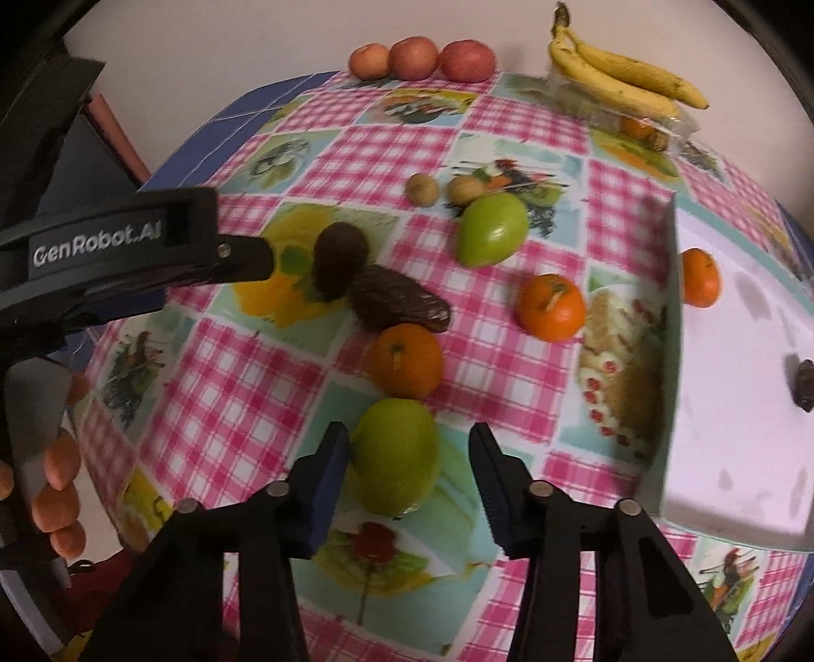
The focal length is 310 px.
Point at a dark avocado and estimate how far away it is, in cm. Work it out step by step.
Position in the image: (385, 297)
Endpoints: (350, 284), (446, 330)
Span in pixels = √((446 - 350)² + (330 - 284)²) = 106 px
Real span ≈ 5.4 cm
Depth = focal length · real span / span in pixels = 310 · 5.4 / 106 = 15.8 cm
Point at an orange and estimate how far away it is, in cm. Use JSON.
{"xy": [549, 306], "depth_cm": 13.4}
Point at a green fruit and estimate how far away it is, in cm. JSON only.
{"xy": [493, 228], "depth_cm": 15.6}
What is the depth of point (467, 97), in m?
0.275
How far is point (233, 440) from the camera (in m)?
0.158
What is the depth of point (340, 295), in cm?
18.8
